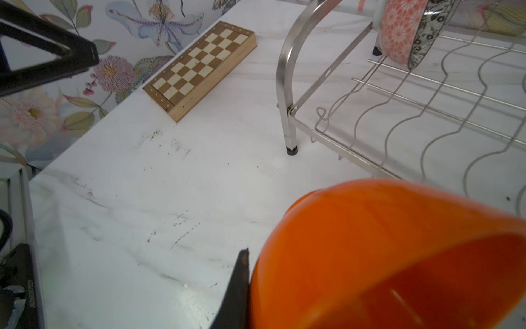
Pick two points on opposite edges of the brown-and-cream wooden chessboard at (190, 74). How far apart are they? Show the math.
Real span ~ 24.0 cm
Edge pixels: (159, 105), (240, 27)
Apparent span = sqrt((240 - 159)**2 + (105 - 27)**2) = 112 px
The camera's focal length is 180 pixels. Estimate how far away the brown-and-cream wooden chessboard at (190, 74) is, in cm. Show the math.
Distance = focal length * real span / apparent span = 180 * 24.0 / 112 = 38.6 cm
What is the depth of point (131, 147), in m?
0.367
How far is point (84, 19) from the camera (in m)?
0.390
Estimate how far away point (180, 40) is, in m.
0.540
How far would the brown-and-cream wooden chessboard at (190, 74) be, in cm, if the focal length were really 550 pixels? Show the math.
Distance = focal length * real span / apparent span = 550 * 24.0 / 112 = 117.9 cm
